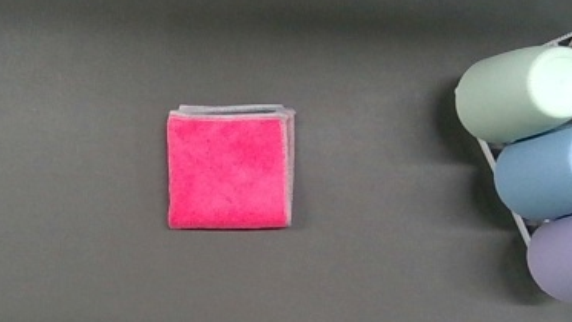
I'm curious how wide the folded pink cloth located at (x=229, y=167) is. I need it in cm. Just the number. 12
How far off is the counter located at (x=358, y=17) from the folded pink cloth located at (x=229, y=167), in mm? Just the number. 198
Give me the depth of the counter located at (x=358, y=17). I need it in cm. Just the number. 59
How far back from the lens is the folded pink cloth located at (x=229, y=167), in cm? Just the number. 58
